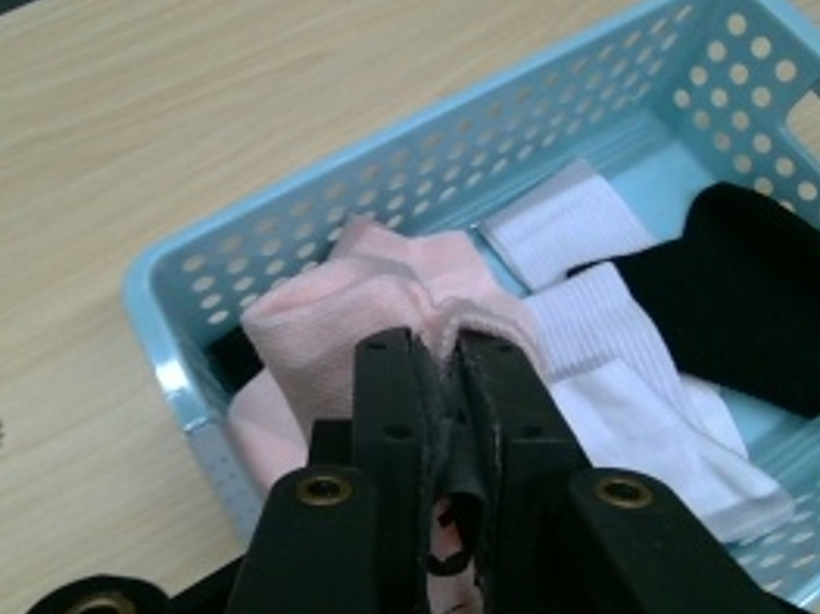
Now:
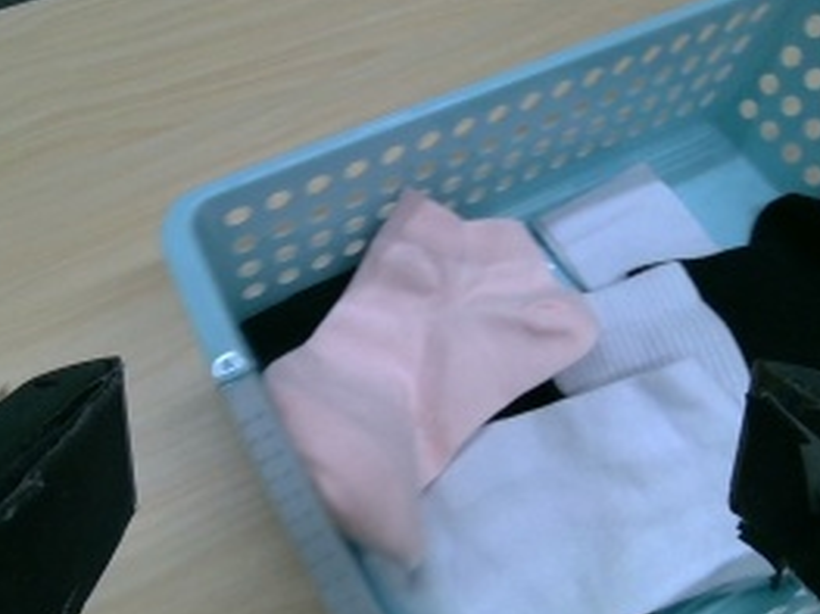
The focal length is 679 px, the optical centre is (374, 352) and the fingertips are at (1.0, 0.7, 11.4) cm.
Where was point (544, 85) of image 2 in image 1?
[473, 110]
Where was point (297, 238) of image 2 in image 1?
[253, 270]
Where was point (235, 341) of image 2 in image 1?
[194, 384]
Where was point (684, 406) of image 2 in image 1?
[613, 404]
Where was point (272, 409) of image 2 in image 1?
[235, 450]
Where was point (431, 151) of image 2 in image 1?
[371, 180]
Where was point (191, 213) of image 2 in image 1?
[149, 269]
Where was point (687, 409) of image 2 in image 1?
[616, 407]
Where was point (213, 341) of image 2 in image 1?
[173, 393]
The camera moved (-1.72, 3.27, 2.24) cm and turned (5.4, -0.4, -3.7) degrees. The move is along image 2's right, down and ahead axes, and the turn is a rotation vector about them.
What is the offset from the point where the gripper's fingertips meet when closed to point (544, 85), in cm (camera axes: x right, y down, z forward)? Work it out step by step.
Same point in image 1: (473, 110)
Lens distortion: small
Without the rotation = (473, 110) rotated by (-5.4, 0.4, 3.7) degrees = (488, 186)
Disparity in y = 186 - 85 = 101 px
Pixels from centre = 186 - 352 = -166 px
Depth = (focal length * move down - pixels from centre * move ahead) / disparity = (679 * 3.27 - (-166) * 2.24) / 101 = (2220.33 - (-371.84)) / 101 = 2592.17 / 101 = 25.7 cm
Right of the camera = (x - centre x) * depth / focal length = (544 - 374) * 25.7 / 679 = 6.4 cm
Down from the camera = (y - centre y) * depth / focal length = (85 - 352) * 25.7 / 679 = -10.1 cm
From the fingertips = (right, down, depth) - fingertips = (6.4, -10.1, 25.7) - (1.0, 0.7, 11.4) = (5.4, -10.8, 14.3) cm
Between the fingers? no
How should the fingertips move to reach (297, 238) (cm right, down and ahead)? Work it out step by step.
Same point in image 1: (253, 270)
Lens distortion: small
Without the rotation = (253, 270) rotated by (-5.4, 0.4, 3.7) degrees = (262, 327)
Disparity in y = 327 - 238 = 89 px
Pixels from centre = 327 - 352 = -25 px
Depth = (focal length * move down - pixels from centre * move ahead) / disparity = (679 * 3.27 - (-25) * 2.24) / 89 = (2220.33 - (-56)) / 89 = 2276.33 / 89 = 25.6 cm
Right of the camera = (x - centre x) * depth / focal length = (297 - 374) * 25.6 / 679 = -2.9 cm
Down from the camera = (y - centre y) * depth / focal length = (238 - 352) * 25.6 / 679 = -4.3 cm
From the fingertips = (right, down, depth) - fingertips = (-2.9, -4.3, 25.6) - (1.0, 0.7, 11.4) = (-3.9, -5.0, 14.2) cm
Between the fingers? no
